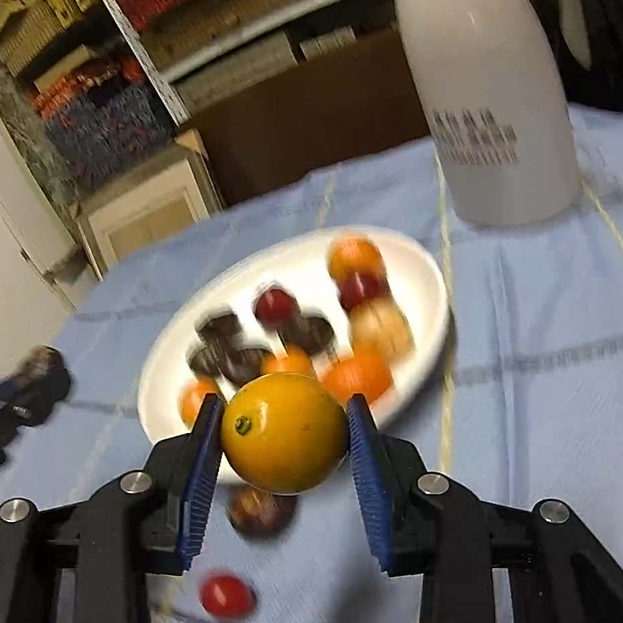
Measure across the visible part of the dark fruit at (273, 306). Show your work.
Actual size ≈ 3.5 cm
Edge pixels: (257, 321), (289, 293)
Size in the image = √((289 - 257)² + (321 - 293)²) = 43 px
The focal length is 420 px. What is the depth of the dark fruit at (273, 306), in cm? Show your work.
Distance from the camera = focal length × actual size / size in the image = 420 × 3.5 / 43 = 34.2 cm
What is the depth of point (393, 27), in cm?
90.0
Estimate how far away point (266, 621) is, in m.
0.175
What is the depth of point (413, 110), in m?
0.996
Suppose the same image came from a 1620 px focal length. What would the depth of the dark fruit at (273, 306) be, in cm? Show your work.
Distance from the camera = focal length × actual size / size in the image = 1620 × 3.5 / 43 = 131.9 cm
